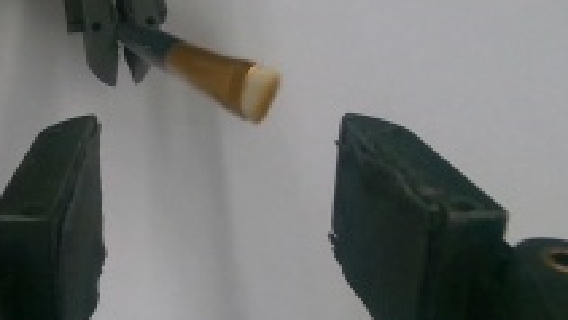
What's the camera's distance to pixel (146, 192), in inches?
Maybe 9.8 inches.
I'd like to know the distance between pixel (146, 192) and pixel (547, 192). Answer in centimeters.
Somewhere around 18.4 centimeters.
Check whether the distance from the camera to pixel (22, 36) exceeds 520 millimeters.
no
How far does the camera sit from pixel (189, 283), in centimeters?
It's about 23.1 centimeters away.
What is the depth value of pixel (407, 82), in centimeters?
Estimated at 32.3 centimeters.
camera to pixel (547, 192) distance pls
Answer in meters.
Depth: 0.296 meters.
